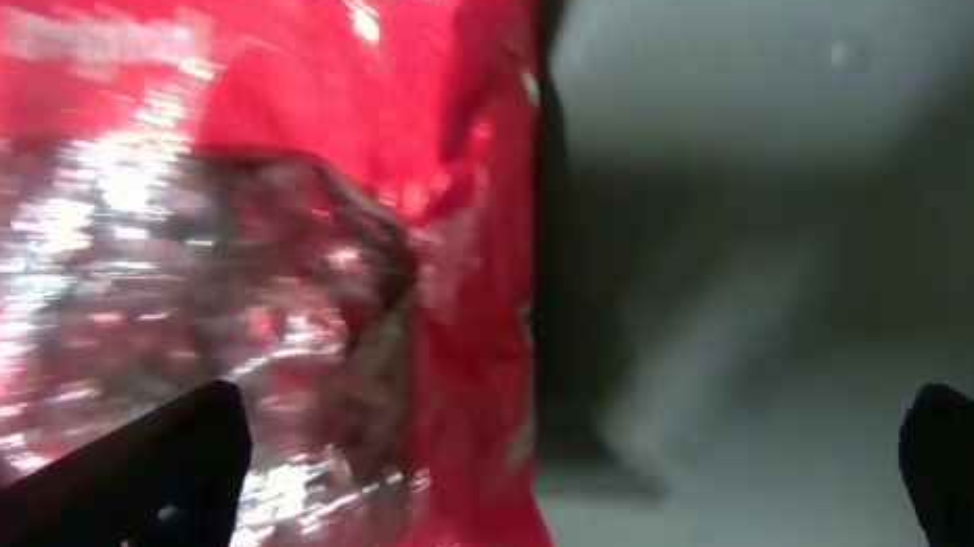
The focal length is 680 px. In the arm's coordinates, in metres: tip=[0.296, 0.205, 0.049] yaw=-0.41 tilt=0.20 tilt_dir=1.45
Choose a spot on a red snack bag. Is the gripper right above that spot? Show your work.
Red snack bag: at (220, 63)
Going straight down, the gripper lands at: (574, 325)
Gap right in the picture ≈ -0.051 m
Gap up in the picture ≈ 0.048 m
Picture right, in the arm's axes = (cos(yaw), sin(yaw)) = (cos(-0.41), sin(-0.41)) = (0.917, -0.399)
Picture up, in the arm's axes = (-sin(yaw), cos(yaw)) = (0.399, 0.917)
Move = gap right · picture right + gap up · picture up = -0.051 · (0.917, -0.399) + 0.048 · (0.399, 0.917) = (-0.028, 0.064) m
Goal = tip + move = (0.296, 0.205) + (-0.028, 0.064) = (0.268, 0.269) m
Length of the move = √((-0.028)² + 0.064²) = 0.070 m
Lined up (within 0.02 m)? 0.070 ≥ 0.02, so no
